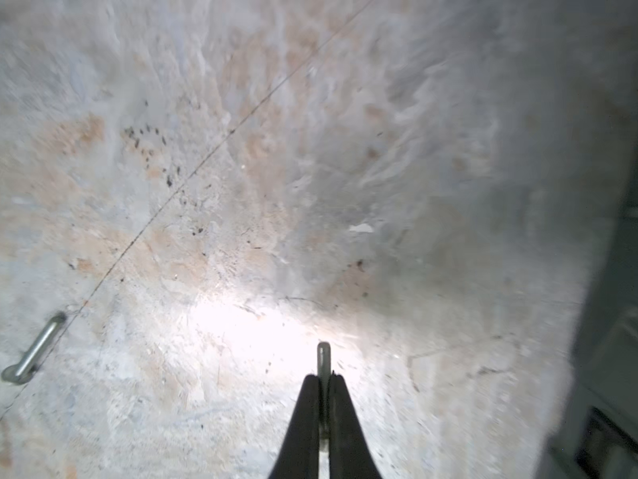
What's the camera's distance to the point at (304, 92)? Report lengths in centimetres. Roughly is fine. ~12 centimetres
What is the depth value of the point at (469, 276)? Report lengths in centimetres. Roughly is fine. ~13 centimetres
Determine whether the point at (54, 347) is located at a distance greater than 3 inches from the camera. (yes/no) Yes
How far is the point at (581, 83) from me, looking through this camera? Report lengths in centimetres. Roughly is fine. ~12 centimetres
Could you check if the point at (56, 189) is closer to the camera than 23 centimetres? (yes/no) Yes
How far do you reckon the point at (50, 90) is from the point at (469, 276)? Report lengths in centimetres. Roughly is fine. ~22 centimetres
